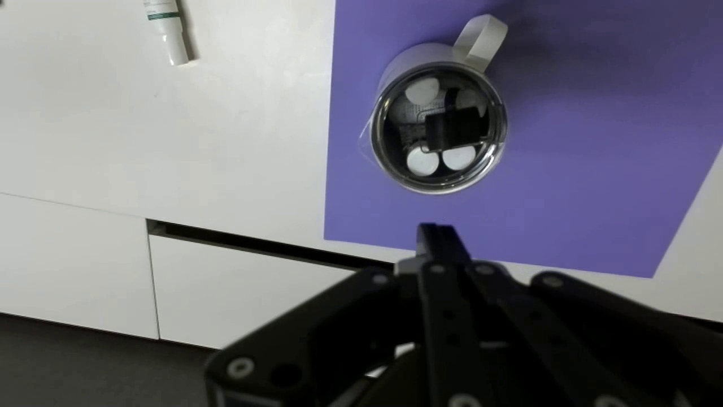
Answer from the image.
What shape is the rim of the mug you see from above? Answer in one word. Round
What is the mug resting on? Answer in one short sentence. The mug is on a purple sheet.
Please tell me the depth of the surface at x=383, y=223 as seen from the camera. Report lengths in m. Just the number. 0.408
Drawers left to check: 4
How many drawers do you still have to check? 4 drawers
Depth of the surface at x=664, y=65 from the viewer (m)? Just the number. 0.321
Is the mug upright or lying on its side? It is upright
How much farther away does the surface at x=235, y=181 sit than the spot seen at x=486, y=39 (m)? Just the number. 0.155
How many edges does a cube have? 12 edges
